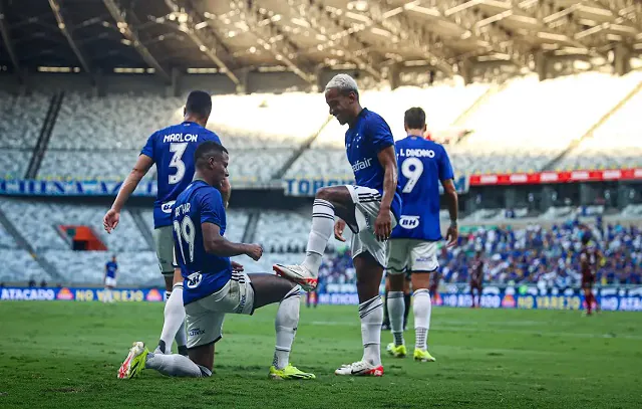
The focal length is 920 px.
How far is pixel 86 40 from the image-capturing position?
5025cm

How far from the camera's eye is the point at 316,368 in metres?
8.52

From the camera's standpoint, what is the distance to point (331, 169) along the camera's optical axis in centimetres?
4881

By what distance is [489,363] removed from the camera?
31.9ft

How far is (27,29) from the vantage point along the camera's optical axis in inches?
1980

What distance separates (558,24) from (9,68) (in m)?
31.9

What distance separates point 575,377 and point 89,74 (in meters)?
50.3

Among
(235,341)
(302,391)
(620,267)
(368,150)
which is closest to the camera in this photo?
(302,391)

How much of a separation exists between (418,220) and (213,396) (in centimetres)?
462

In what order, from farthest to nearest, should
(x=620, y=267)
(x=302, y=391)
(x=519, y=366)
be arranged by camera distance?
(x=620, y=267) → (x=519, y=366) → (x=302, y=391)

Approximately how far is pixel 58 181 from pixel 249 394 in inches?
1770

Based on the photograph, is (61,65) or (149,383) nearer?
(149,383)

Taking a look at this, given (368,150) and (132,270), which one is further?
(132,270)

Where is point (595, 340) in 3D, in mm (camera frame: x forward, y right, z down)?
(14555, 4327, 2136)

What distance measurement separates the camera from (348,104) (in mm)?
7695

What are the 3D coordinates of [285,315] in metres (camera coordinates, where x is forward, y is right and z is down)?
(7.24, -0.28, 0.87)

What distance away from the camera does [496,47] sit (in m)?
46.7

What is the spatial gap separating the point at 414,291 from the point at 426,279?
215 millimetres

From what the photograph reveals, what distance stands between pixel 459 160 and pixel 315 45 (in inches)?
406

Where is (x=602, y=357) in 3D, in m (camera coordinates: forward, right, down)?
(11.02, 3.36, 1.82)

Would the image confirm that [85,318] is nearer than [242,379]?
No

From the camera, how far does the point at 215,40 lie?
166 feet

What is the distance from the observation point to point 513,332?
16.8 m
